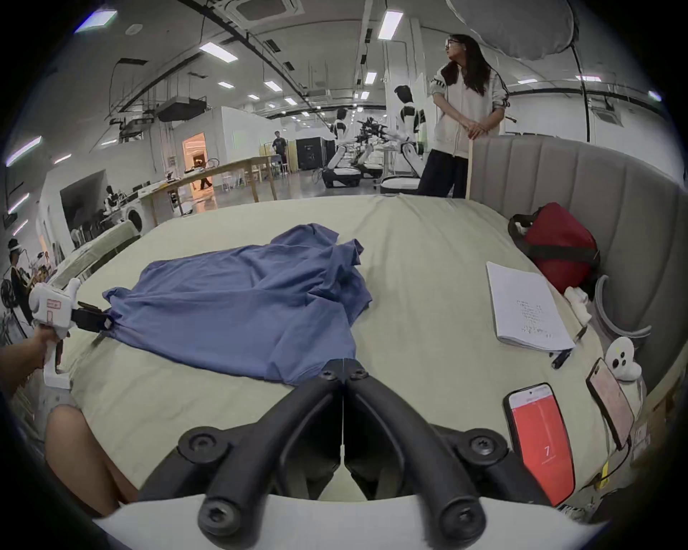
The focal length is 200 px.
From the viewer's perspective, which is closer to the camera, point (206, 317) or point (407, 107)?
point (206, 317)

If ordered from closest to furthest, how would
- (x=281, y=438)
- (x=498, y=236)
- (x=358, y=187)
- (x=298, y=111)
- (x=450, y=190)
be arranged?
(x=281, y=438), (x=498, y=236), (x=450, y=190), (x=358, y=187), (x=298, y=111)

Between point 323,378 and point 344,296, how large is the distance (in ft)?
0.68

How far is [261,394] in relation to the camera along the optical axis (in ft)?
0.61

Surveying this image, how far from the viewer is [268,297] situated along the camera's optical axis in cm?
29.5

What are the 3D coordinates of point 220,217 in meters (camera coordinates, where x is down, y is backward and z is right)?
(-0.284, -0.858, -0.608)

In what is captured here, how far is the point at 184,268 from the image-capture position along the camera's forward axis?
1.408 ft

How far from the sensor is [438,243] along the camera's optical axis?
18.10 inches

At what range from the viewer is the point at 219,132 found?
470.6cm

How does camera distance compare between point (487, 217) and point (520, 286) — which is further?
point (487, 217)

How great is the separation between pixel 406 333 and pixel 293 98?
826.8 centimetres

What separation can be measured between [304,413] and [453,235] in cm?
56.0

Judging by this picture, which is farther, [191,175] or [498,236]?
[191,175]

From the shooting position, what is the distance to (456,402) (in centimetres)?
16.4

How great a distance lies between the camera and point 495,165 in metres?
0.60

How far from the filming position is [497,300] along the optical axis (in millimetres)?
277

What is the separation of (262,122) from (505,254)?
8.74 m

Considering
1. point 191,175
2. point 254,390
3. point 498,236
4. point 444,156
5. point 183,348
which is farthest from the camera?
point 191,175

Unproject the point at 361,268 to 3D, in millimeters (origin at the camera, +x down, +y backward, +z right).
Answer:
(-13, -387, 32)

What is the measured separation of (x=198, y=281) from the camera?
0.37m

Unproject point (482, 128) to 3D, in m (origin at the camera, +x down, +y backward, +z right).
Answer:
(-0.750, -0.695, 0.709)

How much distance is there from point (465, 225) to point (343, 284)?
495 mm

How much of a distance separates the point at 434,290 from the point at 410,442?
0.989ft
